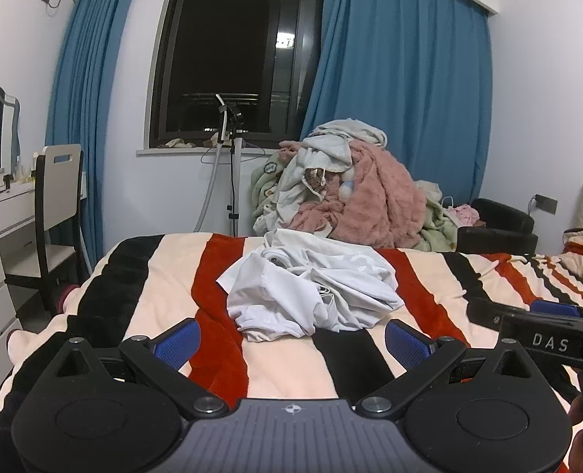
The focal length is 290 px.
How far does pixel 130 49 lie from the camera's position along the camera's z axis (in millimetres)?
1322

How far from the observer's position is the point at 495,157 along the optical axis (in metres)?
1.735

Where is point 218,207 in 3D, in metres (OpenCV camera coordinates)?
(-0.425, -0.174, 1.632)

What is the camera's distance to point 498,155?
1709mm

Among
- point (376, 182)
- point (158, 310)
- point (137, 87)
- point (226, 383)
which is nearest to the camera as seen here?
point (226, 383)

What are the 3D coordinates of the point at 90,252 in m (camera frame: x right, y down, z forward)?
(-1.269, 0.077, 1.485)

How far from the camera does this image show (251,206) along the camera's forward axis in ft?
5.139

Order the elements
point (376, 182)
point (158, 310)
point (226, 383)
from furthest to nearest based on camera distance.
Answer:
point (376, 182)
point (158, 310)
point (226, 383)

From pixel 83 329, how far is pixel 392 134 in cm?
177.3

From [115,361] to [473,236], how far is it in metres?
1.401

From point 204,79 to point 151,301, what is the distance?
164.9 centimetres

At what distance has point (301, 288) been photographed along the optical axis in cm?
39.6

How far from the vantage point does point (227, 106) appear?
144.2 centimetres

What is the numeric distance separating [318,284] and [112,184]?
5.469 ft

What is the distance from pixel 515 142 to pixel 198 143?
216.8 centimetres

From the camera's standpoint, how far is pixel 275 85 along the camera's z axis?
1631 millimetres

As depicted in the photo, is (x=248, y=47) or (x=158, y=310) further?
(x=248, y=47)

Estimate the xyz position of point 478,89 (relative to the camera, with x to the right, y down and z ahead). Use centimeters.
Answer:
(133.9, -109.2, 154.9)

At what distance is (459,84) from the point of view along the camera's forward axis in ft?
5.043

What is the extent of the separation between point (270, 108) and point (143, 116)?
0.795m

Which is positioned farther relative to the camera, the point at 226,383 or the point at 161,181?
the point at 161,181

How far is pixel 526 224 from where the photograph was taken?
1.330 meters
